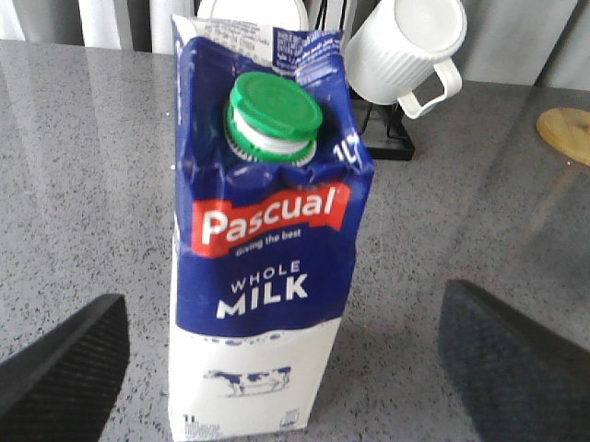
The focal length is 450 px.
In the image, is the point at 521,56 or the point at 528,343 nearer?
the point at 528,343

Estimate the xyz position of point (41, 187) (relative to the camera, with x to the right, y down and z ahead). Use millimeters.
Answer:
(-209, -12, 378)

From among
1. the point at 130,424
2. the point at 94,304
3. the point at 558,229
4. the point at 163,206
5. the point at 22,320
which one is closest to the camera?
the point at 94,304

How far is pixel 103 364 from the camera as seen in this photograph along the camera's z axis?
98mm

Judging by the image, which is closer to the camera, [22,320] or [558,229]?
[22,320]

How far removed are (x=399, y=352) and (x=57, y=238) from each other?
0.850ft

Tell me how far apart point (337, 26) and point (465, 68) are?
0.334 meters

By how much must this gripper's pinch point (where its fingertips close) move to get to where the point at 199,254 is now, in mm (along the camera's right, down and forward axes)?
(-30, -17, 28)

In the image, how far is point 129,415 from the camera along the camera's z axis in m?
0.254

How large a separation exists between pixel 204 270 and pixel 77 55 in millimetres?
509

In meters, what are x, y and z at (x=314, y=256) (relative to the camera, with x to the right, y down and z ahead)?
(0.007, 0.020, 0.166)

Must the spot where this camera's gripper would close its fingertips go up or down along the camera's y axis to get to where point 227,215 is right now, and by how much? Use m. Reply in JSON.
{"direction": "up", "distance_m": 0.029}

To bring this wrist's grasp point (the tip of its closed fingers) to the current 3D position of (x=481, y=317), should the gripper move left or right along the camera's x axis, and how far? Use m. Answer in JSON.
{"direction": "right", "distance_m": 0.039}

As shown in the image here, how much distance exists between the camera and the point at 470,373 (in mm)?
102

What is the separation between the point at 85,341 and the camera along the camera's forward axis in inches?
3.56

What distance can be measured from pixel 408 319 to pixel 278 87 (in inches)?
9.27

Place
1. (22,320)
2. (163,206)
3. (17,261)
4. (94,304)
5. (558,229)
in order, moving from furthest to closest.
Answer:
(558,229)
(163,206)
(17,261)
(22,320)
(94,304)

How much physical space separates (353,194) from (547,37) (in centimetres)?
62.2

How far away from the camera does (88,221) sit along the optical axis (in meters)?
0.356

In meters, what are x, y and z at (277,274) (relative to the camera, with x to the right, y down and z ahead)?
(-0.006, 0.026, 0.165)

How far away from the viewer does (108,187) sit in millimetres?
389

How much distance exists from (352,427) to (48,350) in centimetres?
22.4

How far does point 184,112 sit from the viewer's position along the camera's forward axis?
0.141m

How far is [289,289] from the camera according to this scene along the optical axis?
0.560 ft

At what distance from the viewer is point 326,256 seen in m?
0.167

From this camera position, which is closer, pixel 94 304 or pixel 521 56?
pixel 94 304

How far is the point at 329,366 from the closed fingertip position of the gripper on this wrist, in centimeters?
19.3
